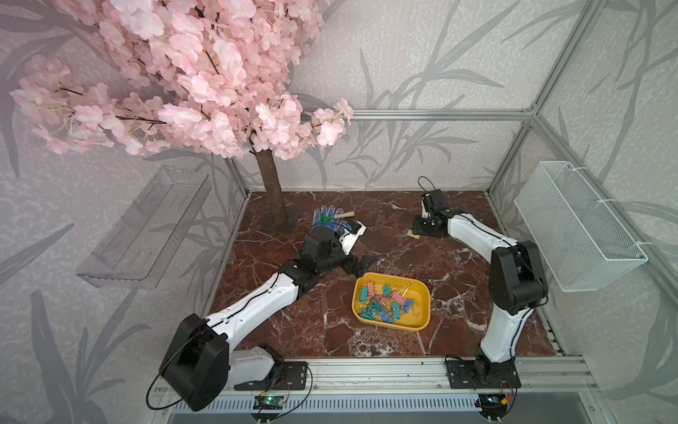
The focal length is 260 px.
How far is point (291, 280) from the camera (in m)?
0.569
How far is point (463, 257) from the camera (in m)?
1.012
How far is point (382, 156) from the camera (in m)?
1.140
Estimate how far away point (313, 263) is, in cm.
61.7
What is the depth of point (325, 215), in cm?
113.8
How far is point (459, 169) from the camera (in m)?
1.199
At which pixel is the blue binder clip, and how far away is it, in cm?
(409, 302), 87.8 cm
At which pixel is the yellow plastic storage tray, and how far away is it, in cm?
(418, 290), 90.2 cm
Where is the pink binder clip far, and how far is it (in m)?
(398, 298), 0.871 m
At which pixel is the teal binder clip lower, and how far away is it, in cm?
(364, 293), 88.9 cm
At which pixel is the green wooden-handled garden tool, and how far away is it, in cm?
(324, 219), 111.9 cm
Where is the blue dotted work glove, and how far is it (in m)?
(325, 215), 1.137 m
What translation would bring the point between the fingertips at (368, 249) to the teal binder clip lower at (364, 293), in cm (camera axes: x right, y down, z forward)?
-1.0, 16.6, 10.1
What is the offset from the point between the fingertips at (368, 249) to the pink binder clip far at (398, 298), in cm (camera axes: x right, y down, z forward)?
10.4, 17.5, 8.2
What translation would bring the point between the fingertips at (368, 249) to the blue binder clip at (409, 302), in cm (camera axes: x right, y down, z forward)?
14.4, 19.1, 8.9
